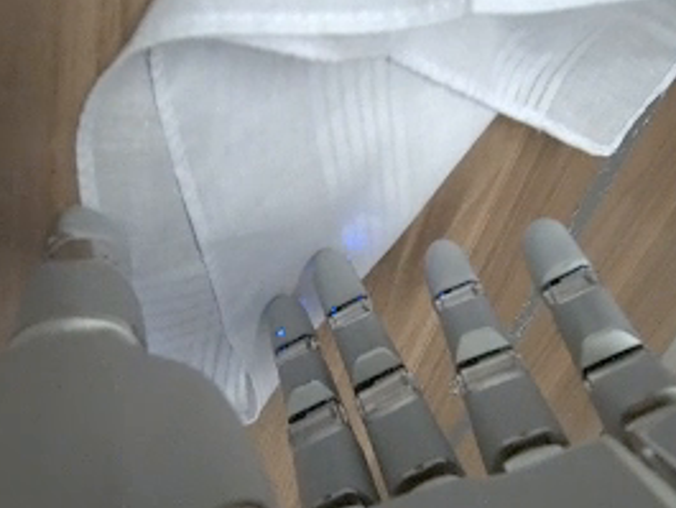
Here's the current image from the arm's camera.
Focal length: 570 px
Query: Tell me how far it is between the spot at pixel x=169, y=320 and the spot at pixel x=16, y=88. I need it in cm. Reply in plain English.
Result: A straight line from the spot at pixel x=169, y=320 to the spot at pixel x=16, y=88 would be 7.4 cm long.
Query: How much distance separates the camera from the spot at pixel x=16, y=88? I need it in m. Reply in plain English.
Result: The range from the camera to the spot at pixel x=16, y=88 is 0.122 m.
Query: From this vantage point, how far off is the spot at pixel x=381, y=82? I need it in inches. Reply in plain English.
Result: Measured from the camera, the spot at pixel x=381, y=82 is 7.0 in away.
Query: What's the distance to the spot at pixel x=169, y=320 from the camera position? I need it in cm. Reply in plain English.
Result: The spot at pixel x=169, y=320 has a depth from the camera of 17.3 cm.
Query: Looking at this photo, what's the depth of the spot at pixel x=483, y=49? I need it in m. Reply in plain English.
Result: The range from the camera to the spot at pixel x=483, y=49 is 0.192 m.
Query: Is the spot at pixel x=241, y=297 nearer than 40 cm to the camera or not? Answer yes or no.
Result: yes
